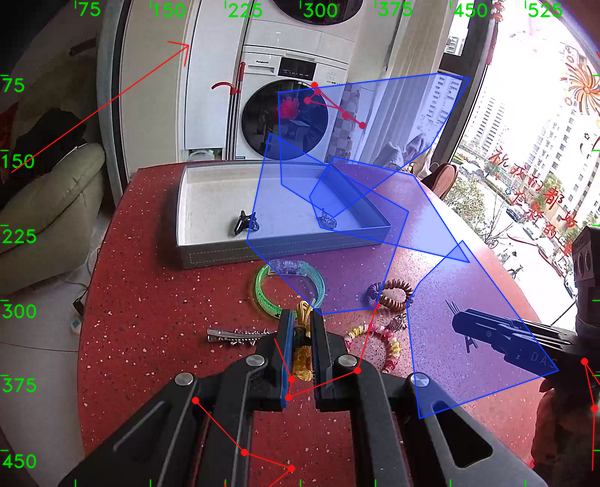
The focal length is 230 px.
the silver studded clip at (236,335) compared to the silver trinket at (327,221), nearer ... the silver studded clip
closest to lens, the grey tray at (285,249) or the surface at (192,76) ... the grey tray at (285,249)
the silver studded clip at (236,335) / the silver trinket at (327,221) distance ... 21.4 centimeters
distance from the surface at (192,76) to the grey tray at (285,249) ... 114.7 centimeters
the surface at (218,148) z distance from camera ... 114.9 centimeters
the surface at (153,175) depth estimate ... 37.2 centimeters
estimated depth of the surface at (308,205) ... 37.4 centimeters
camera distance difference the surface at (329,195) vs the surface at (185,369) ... 24.7 centimeters
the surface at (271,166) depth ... 40.8 centimeters
